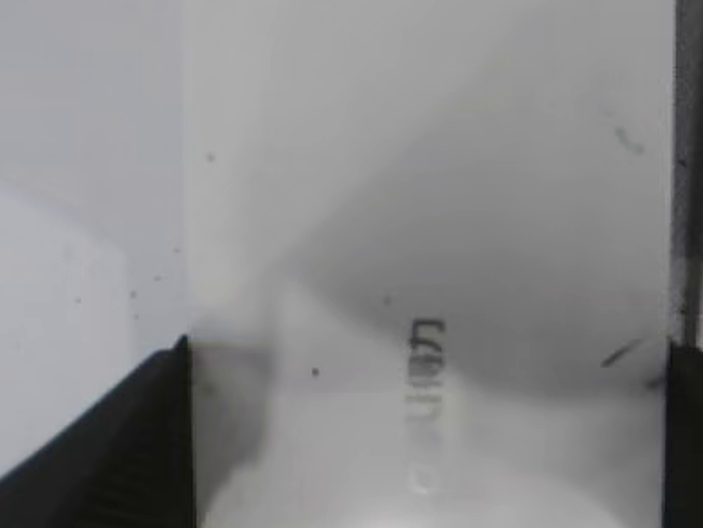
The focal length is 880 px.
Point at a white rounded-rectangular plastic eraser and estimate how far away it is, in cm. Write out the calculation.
Position in the image: (428, 179)
Edges: (190, 281), (667, 281)
Span in the image = 667 - 190 = 477 px
True span ≈ 5.9 cm
Distance = focal length · true span / span in the image = 880 · 5.9 / 477 = 10.9 cm
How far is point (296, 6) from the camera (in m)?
0.106
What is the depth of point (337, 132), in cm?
10.7
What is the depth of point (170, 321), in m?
0.169
